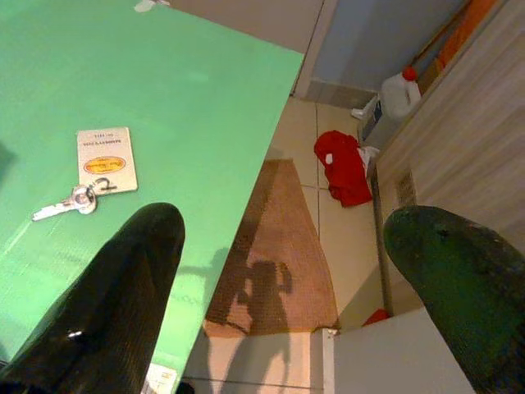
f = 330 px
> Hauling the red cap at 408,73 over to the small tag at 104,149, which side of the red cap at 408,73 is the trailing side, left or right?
right
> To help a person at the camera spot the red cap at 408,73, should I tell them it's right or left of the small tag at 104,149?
right
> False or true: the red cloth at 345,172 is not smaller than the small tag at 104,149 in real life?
true
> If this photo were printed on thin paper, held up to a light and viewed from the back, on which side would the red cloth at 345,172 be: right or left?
left
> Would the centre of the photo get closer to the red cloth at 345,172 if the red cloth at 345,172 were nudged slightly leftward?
yes
